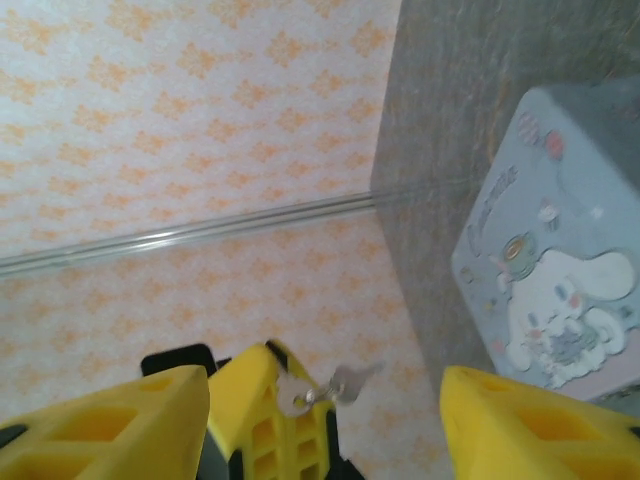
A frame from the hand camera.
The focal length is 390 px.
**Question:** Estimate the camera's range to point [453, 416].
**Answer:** Point [453, 416] sits about 86 millimetres away.

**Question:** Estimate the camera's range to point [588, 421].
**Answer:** Point [588, 421] sits about 66 millimetres away.

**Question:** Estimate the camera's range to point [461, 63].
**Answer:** Point [461, 63] sits about 390 millimetres away.

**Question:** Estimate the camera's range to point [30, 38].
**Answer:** Point [30, 38] sits about 477 millimetres away.

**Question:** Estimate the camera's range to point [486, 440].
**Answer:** Point [486, 440] sits about 69 millimetres away.

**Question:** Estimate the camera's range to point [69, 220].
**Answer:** Point [69, 220] sits about 801 millimetres away.

